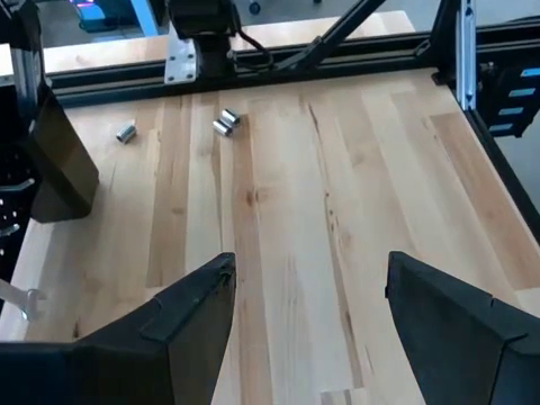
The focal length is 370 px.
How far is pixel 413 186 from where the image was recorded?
461 mm

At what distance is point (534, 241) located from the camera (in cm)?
40.5

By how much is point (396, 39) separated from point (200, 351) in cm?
65.0

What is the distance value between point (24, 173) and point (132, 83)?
27.8 centimetres

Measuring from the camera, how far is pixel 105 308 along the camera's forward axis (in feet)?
1.309

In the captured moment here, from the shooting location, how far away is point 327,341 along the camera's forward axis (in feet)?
1.185

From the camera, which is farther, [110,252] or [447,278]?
[110,252]

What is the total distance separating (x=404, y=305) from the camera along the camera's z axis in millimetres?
92

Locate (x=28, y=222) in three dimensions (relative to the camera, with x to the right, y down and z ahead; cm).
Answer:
(-29.4, 2.4, 45.0)

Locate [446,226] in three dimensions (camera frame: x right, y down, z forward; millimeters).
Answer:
(209, 29, 424)

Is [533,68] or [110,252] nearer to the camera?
[110,252]

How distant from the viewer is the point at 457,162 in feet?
1.568

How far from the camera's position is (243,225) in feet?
1.464

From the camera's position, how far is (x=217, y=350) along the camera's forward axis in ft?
0.283

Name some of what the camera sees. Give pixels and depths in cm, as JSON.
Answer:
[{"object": "black bin", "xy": [62, 158], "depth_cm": 38.6}]

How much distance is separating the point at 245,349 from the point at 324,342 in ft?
0.259

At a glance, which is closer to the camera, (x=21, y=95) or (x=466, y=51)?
(x=21, y=95)

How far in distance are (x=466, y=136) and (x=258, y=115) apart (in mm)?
302
